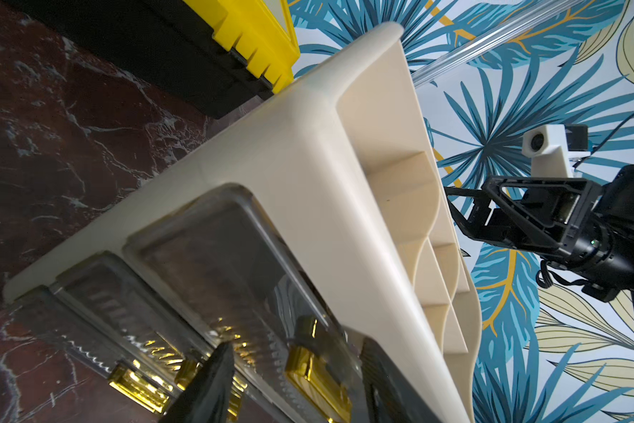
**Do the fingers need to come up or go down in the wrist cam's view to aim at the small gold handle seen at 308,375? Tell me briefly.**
Down, in the camera frame.

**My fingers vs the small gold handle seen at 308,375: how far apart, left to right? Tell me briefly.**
Close to 0.2 in right.

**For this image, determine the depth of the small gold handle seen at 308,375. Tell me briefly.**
About 3.8 in from the camera.

